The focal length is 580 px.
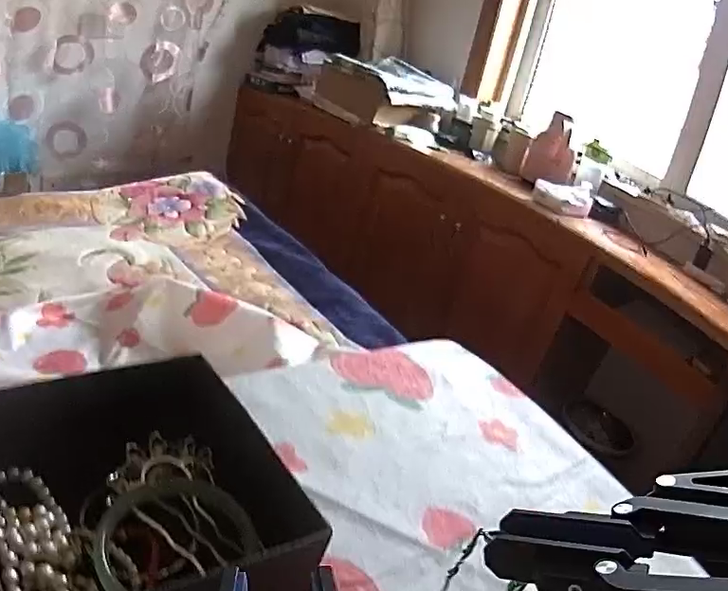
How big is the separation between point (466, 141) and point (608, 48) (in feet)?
2.02

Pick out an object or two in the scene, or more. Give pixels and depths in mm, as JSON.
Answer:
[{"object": "pearls", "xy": [34, 545], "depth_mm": 196}]

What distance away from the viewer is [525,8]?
186.0 cm

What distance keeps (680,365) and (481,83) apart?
1.19 meters

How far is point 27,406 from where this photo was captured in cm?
23.1

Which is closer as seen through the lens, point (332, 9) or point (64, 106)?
point (64, 106)

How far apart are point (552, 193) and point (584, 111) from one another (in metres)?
0.65

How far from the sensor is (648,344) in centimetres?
121.3

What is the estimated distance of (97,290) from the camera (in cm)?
96.1

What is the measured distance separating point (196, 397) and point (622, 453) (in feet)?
4.99

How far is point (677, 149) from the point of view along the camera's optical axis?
1562 millimetres

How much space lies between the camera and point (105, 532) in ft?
0.70

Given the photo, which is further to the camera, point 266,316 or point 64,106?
point 64,106

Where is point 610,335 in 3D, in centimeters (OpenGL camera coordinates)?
(57.7, -6.7, -128.0)

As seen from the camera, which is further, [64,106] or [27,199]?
[64,106]

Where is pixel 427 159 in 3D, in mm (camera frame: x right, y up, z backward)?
(184, 387, -1614)

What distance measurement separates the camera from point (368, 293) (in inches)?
71.98

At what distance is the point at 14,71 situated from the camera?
1.61 m
